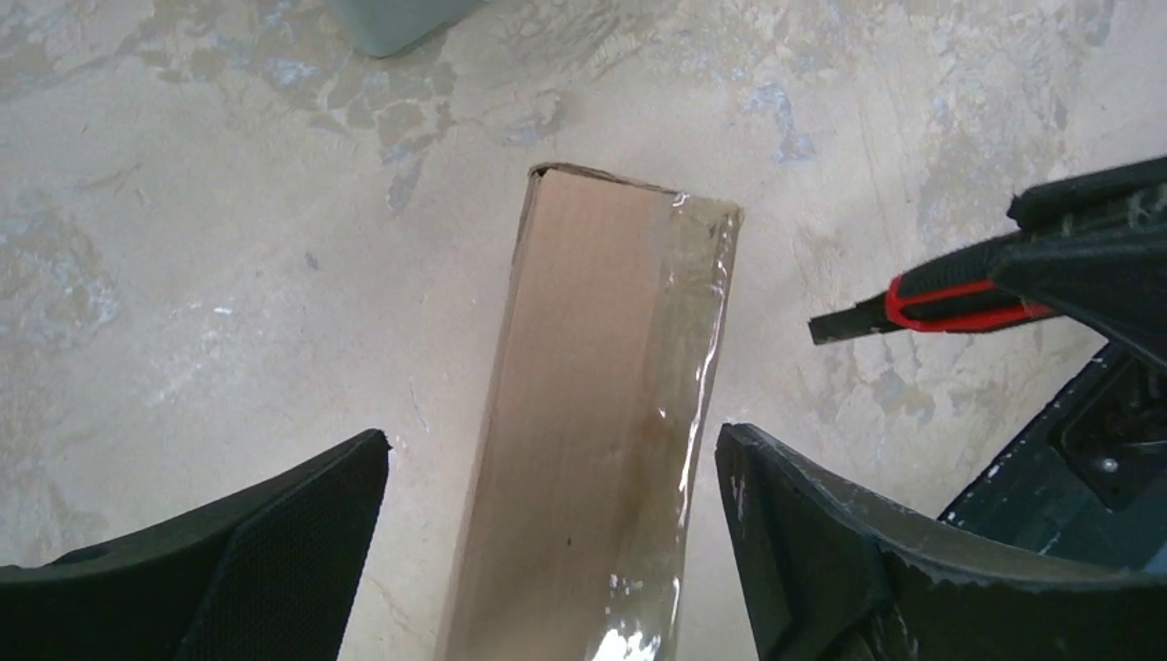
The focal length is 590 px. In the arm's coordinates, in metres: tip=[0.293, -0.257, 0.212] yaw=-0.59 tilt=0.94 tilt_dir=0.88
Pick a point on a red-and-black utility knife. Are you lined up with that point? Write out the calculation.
Red-and-black utility knife: pixel (946, 296)
Going straight down, the gripper lands at: (555, 429)
Offset right in the picture ~ 0.135 m
Offset up in the picture ~ 0.042 m
Picture right, in the arm's axes = (cos(yaw), sin(yaw)) = (cos(-0.59), sin(-0.59)) = (0.831, -0.556)
Picture up, in the arm's axes = (-sin(yaw), cos(yaw)) = (0.556, 0.831)
Move = offset right * picture right + offset up * picture up = 0.135 * (0.831, -0.556) + 0.042 * (0.556, 0.831) = (0.136, -0.040) m
New position = tip + move = (0.293, -0.257) + (0.136, -0.040) = (0.429, -0.297) m
Distance to move = sqrt(0.136**2 + (-0.040)**2) = 0.142 m
Lined up (within 0.02 m)? 0.142 >= 0.02, so no
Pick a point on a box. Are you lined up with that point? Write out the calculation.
Box: pixel (569, 563)
Going straight down, the gripper lands at: (555, 429)
Offset right in the picture ~ 0.004 m
Offset up in the picture ~ -0.037 m
Picture right, in the arm's axes = (cos(yaw), sin(yaw)) = (cos(-0.59), sin(-0.59)) = (0.831, -0.556)
Picture up, in the arm's axes = (-sin(yaw), cos(yaw)) = (0.556, 0.831)
Move = offset right * picture right + offset up * picture up = 0.004 * (0.831, -0.556) + (-0.037) * (0.556, 0.831) = (-0.017, -0.033) m
New position = tip + move = (0.293, -0.257) + (-0.017, -0.033) = (0.276, -0.290) m
Distance to move = sqrt((-0.017)**2 + (-0.033)**2) = 0.037 m
Lined up (within 0.02 m)? 0.037 >= 0.02, so no
